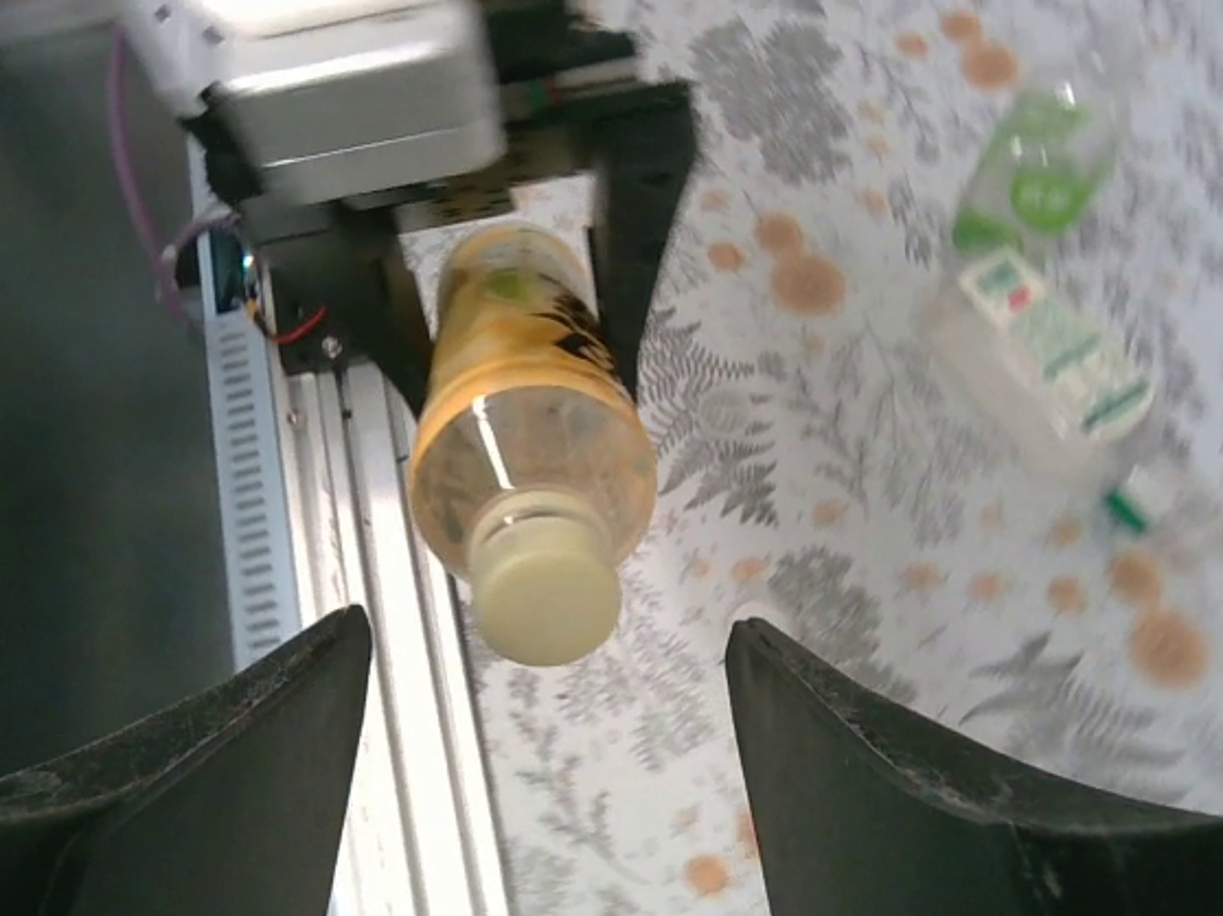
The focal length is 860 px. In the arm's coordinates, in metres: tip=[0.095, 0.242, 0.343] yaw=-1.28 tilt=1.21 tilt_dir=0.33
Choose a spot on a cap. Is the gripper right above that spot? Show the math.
Cap: pixel (544, 586)
Spot straight below the gripper: (560, 659)
Gap right in the image ≈ -0.003 m
Gap up in the image ≈ 0.012 m
Image right, in the arm's axes = (cos(yaw), sin(yaw)) = (cos(-1.28), sin(-1.28)) = (0.287, -0.958)
Image up, in the arm's axes = (-sin(yaw), cos(yaw)) = (0.958, 0.287)
Move = gap right × image right + gap up × image up = -0.003 × (0.287, -0.958) + 0.012 × (0.958, 0.287) = (0.011, 0.006) m
New position = tip + move = (0.095, 0.242) + (0.011, 0.006) = (0.106, 0.248) m
Distance to move = √(0.011² + 0.006²) = 0.013 m
Lined up (within 0.02 m)? 0.013 < 0.02, so yes
